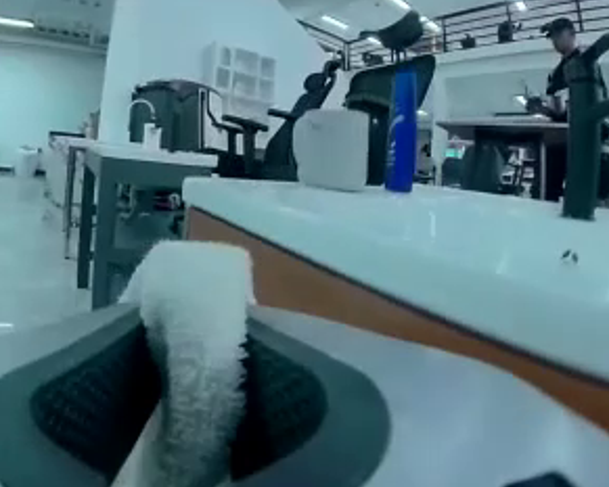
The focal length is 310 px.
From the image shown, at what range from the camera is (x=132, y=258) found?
985 millimetres

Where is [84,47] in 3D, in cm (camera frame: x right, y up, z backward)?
(-359.0, 324.1, -373.8)

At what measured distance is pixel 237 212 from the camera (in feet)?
0.82

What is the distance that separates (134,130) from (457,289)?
8.241 feet

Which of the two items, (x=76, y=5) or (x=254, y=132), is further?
(x=76, y=5)

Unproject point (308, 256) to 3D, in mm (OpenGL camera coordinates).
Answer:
(2, -7, -198)

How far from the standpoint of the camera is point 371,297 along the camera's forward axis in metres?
0.17

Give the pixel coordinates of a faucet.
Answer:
(584, 126)

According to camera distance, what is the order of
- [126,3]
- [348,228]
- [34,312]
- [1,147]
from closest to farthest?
[348,228] → [34,312] → [126,3] → [1,147]

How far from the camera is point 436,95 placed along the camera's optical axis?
6013 millimetres

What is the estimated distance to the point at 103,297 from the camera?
3.231 feet

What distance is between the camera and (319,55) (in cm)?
473.9

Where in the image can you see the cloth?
(183, 412)

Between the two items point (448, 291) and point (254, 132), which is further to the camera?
point (254, 132)

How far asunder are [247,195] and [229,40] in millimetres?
4151

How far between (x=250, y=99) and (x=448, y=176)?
152.73 inches

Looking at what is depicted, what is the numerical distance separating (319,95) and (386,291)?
1864 millimetres

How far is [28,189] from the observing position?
3273 millimetres

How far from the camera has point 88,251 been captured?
1.60 meters
